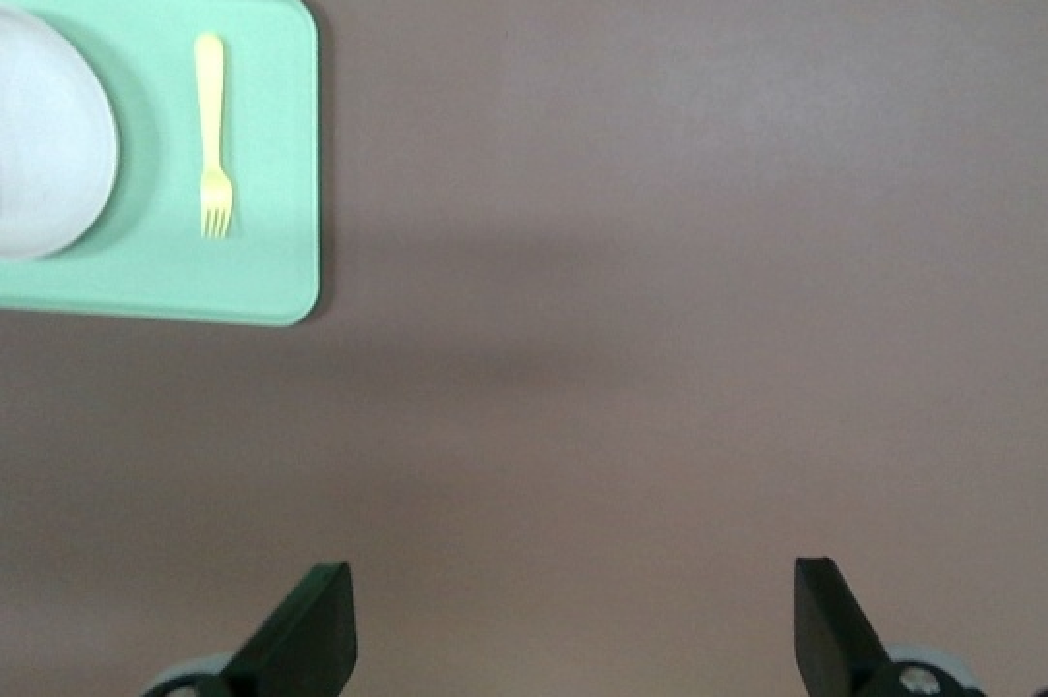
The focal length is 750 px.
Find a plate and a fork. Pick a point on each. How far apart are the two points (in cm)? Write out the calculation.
Plate: at (51, 130), depth ~ 59.8 cm
Fork: at (210, 142), depth ~ 59.7 cm
Offset in the image plane ~ 13.0 cm
Depth offset = 59.8 - 59.7 = 0.1 cm
Straight-line distance = sqrt(offset in the image plane**2 + depth offset**2) = sqrt(13.0**2 + 0.1**2) = 13.0 cm
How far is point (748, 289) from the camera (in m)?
0.618
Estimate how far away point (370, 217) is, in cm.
61.2
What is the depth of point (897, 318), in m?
0.620
